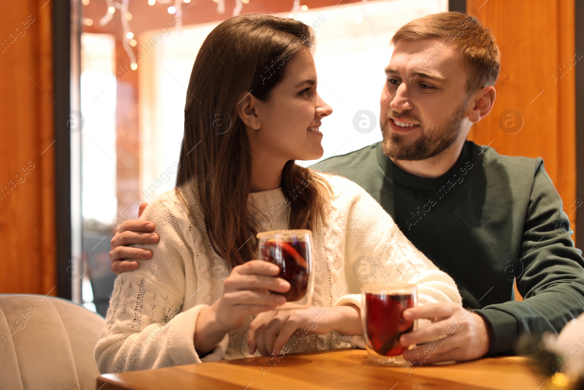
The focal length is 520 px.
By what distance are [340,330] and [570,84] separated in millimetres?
1790

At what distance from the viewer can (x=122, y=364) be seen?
4.11 feet

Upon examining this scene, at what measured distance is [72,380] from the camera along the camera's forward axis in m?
1.78

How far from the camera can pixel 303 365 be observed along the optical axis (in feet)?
3.52

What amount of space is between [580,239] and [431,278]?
1341mm

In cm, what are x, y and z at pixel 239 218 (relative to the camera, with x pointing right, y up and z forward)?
(-15, -7, 151)

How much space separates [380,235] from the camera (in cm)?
157

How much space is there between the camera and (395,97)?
6.73 ft

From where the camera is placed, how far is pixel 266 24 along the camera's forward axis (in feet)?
5.26

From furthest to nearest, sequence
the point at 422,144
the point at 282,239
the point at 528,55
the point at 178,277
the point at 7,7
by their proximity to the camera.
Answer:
1. the point at 7,7
2. the point at 528,55
3. the point at 422,144
4. the point at 178,277
5. the point at 282,239

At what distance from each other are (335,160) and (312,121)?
2.16ft

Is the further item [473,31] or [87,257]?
[87,257]

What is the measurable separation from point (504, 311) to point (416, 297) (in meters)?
0.32

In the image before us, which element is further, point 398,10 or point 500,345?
point 398,10

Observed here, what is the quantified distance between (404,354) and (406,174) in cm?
109

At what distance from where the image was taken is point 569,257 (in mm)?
1769

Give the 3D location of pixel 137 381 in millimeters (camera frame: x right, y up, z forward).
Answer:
(-278, -335, 947)

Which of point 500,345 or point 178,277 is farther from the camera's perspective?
point 178,277

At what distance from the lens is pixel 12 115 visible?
3.21 m

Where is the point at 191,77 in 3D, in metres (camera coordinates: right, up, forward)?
(-0.31, 0.36, 1.61)

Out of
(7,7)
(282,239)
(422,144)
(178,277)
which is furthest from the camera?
(7,7)

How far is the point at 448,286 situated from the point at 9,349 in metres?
1.40

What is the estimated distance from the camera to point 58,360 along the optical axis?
178 centimetres
